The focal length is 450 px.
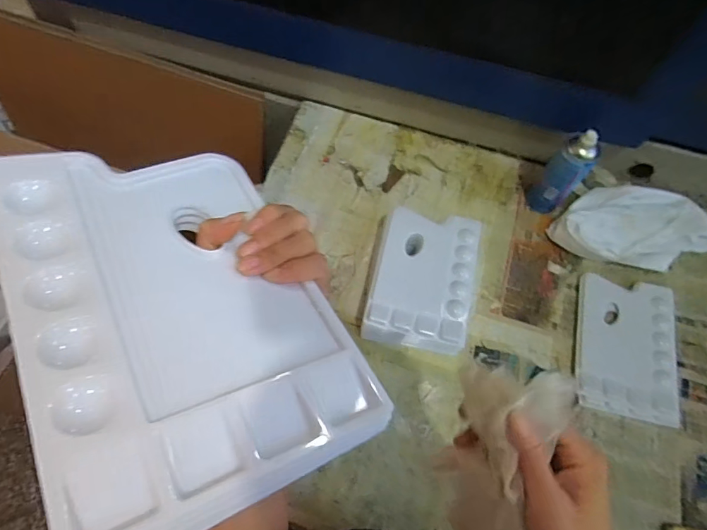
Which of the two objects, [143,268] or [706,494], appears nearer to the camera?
[143,268]

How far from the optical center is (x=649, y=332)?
2.566 feet

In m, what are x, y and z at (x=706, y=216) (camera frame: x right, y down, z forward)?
(0.669, -0.090, 0.886)

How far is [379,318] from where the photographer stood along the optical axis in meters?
0.697

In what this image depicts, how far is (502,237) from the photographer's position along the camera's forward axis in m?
0.863

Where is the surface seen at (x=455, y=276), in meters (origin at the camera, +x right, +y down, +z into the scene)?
(0.166, 0.020, 0.740)

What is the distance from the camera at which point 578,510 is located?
27.3cm

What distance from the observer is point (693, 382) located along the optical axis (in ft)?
2.465

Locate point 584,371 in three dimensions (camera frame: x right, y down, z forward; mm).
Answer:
(373, 174, 734)

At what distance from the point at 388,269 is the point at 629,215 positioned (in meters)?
0.494

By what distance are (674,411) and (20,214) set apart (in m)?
0.892

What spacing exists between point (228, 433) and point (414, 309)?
519 mm

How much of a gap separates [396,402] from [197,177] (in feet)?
1.780

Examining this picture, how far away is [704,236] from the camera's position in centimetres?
87.9

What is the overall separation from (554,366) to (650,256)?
11.65 inches

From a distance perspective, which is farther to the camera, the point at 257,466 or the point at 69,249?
the point at 69,249

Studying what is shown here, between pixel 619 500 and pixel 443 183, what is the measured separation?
609 millimetres

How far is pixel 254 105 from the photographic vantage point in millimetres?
1022

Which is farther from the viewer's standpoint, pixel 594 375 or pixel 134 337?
pixel 594 375

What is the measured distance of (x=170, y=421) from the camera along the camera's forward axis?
0.664 feet

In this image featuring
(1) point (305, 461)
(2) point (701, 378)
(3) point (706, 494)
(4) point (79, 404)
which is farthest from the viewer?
(2) point (701, 378)

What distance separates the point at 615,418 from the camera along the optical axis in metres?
0.720

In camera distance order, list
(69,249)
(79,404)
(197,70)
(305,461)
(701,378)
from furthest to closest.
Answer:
1. (197,70)
2. (701,378)
3. (69,249)
4. (305,461)
5. (79,404)
